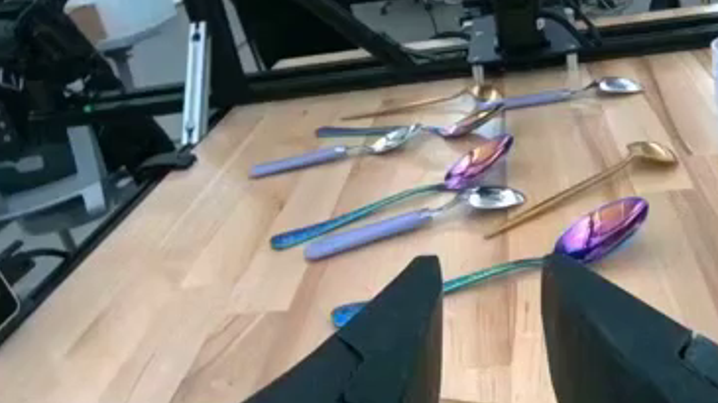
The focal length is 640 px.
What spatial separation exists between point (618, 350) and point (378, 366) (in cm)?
2.8

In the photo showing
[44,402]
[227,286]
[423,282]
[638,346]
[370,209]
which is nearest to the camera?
[638,346]

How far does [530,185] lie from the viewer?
481 mm

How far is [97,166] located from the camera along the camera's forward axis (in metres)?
1.555

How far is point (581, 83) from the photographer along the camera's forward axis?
0.638 metres

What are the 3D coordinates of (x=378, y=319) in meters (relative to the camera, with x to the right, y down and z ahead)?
(0.003, 0.015, 0.080)

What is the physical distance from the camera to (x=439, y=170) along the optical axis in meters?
0.538

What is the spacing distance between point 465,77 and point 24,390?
52.1 cm

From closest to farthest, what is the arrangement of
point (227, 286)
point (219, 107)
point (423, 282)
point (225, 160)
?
point (423, 282) < point (227, 286) < point (225, 160) < point (219, 107)

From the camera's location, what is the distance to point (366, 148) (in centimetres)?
61.1

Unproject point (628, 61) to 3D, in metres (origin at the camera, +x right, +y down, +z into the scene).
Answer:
(0.298, -0.154, 0.669)

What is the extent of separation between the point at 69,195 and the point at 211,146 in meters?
0.979

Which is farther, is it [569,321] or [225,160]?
[225,160]

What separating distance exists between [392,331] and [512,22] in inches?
27.09

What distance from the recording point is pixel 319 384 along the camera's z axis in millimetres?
65

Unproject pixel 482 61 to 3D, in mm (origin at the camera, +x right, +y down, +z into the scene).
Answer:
(140, -157, 703)

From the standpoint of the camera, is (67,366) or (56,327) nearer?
(67,366)

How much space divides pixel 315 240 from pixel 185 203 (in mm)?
164

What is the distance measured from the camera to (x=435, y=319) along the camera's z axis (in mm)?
84

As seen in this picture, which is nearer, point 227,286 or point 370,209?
point 227,286

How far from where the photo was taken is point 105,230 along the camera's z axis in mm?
573

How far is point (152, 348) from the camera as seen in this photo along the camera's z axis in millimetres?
412

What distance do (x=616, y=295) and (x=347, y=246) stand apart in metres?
0.376
